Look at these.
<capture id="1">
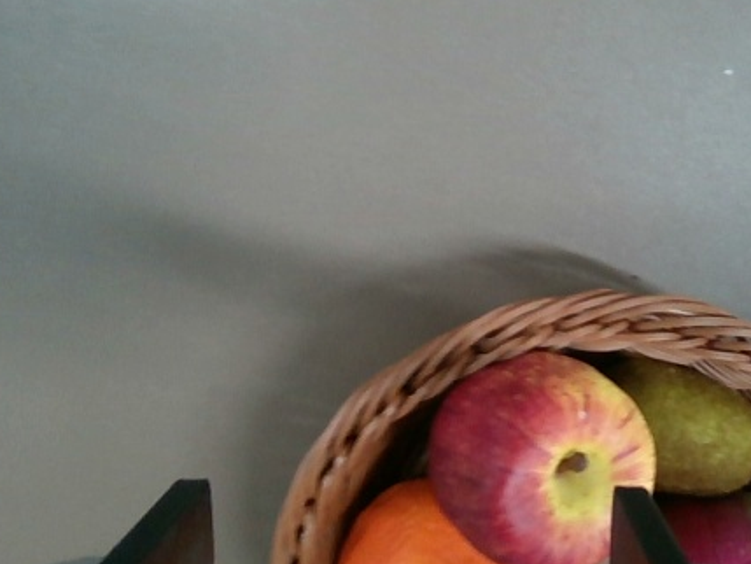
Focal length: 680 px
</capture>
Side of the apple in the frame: right.
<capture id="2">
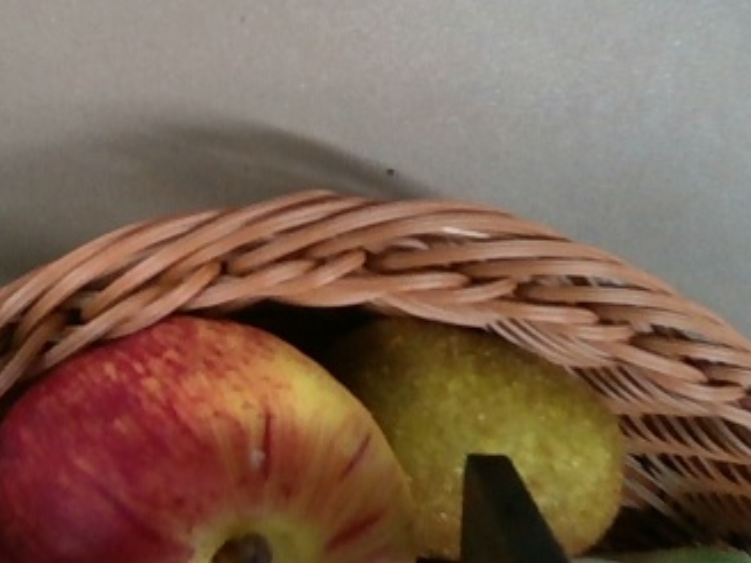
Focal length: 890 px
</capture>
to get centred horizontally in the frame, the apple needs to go right.
